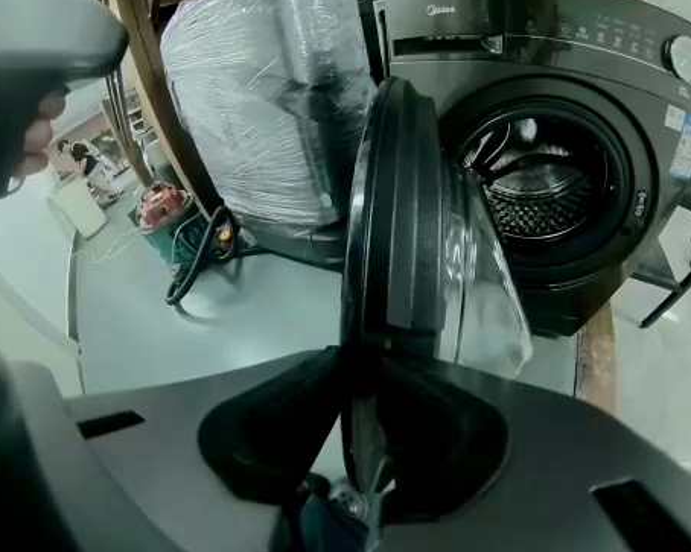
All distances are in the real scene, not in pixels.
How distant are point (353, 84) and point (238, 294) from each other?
97.9cm

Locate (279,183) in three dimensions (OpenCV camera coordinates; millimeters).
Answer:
(-223, -301, 706)

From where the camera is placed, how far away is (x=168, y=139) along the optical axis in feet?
3.02

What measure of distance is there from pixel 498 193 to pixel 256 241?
1.11 meters

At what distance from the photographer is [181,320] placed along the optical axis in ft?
3.28

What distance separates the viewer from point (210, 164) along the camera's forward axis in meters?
0.81

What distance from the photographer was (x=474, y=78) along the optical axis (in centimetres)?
24.8

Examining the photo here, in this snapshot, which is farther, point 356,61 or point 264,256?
point 264,256

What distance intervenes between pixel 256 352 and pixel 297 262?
16.80 inches

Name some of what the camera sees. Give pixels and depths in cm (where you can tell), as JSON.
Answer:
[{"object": "door", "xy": [408, 244]}, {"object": "drum", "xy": [538, 189], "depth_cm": 66.2}]

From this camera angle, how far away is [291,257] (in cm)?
108.8

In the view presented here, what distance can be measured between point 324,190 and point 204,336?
0.81 metres

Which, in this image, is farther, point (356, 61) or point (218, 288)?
point (218, 288)

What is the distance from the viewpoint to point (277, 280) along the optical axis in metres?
1.03

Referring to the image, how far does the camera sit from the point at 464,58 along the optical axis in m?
0.23

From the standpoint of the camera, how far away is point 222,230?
1150 millimetres

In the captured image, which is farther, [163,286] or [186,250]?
[163,286]

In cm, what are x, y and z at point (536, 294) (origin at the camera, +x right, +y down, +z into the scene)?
(49.1, 6.4, 49.2)
